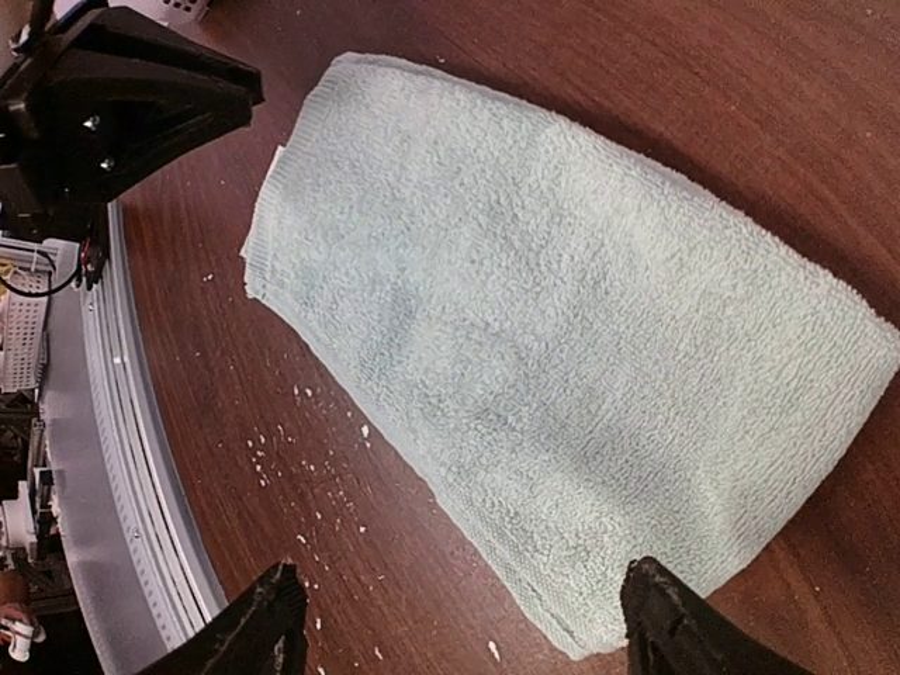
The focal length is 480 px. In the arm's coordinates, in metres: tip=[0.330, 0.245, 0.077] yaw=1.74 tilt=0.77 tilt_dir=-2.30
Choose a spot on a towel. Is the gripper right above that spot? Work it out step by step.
Towel: at (616, 378)
Going straight down, the gripper lands at: (551, 535)
Offset right in the picture ≈ 0.022 m
Offset up in the picture ≈ 0.046 m
Picture right, in the arm's axes = (cos(yaw), sin(yaw)) = (cos(1.74), sin(1.74)) = (-0.168, 0.986)
Picture up, in the arm's axes = (-sin(yaw), cos(yaw)) = (-0.986, -0.168)
Move = offset right * picture right + offset up * picture up = 0.022 * (-0.168, 0.986) + 0.046 * (-0.986, -0.168) = (-0.049, 0.014) m
Goal = tip + move = (0.330, 0.245) + (-0.049, 0.014) = (0.281, 0.259) m
Distance to move = sqrt((-0.049)^2 + 0.014^2) = 0.051 m
Lined up (within 0.02 m)? 0.051 >= 0.02, so no
